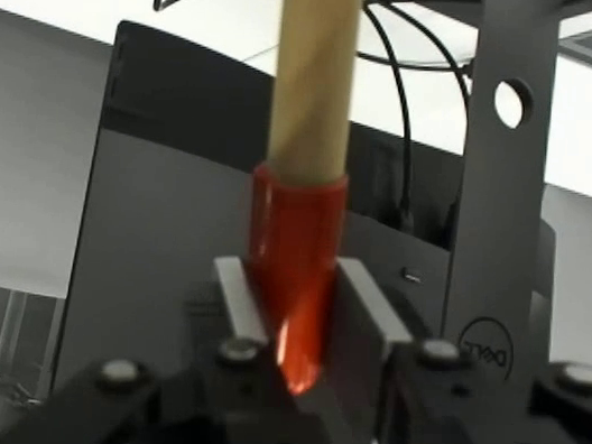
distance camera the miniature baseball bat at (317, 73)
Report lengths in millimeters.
156 millimeters.
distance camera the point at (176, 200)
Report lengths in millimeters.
557 millimeters.
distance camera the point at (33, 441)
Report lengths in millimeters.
100 millimeters.
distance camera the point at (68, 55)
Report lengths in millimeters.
1405 millimeters.
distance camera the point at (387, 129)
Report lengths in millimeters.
1244 millimeters.
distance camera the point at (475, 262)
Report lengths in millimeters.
658 millimeters.
